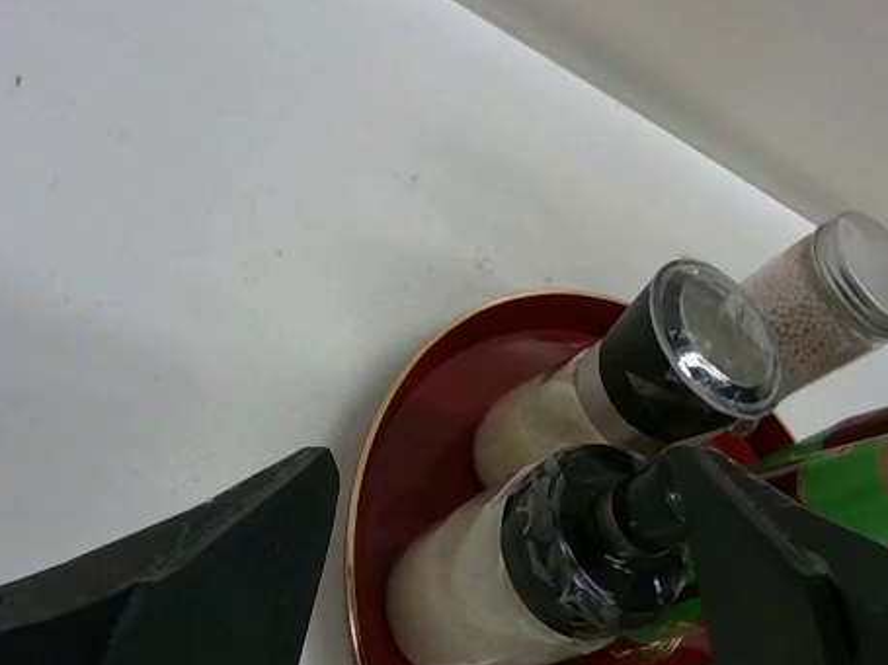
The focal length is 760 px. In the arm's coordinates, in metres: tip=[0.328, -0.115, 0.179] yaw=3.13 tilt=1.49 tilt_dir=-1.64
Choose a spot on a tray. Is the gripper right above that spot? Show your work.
Tray: pixel (379, 548)
Spot straight below the gripper: (252, 650)
Offset right in the image ≈ 0.040 m
Offset up in the image ≈ 0.043 m
Image right, in the arm's axes = (cos(yaw), sin(yaw)) = (cos(3.13), sin(3.13)) = (-1.000, 0.012)
Image up, in the arm's axes = (-sin(yaw), cos(yaw)) = (-0.012, -1.000)
Move = offset right * image right + offset up * image up = 0.040 * (-1.000, 0.012) + 0.043 * (-0.012, -1.000) = (-0.041, -0.043) m
Goal = tip + move = (0.328, -0.115) + (-0.041, -0.043) = (0.287, -0.158) m
Length of the move = sqrt((-0.041)^2 + (-0.043)^2) = 0.059 m
Lined up (within 0.02 m)? 0.059 >= 0.02, so no
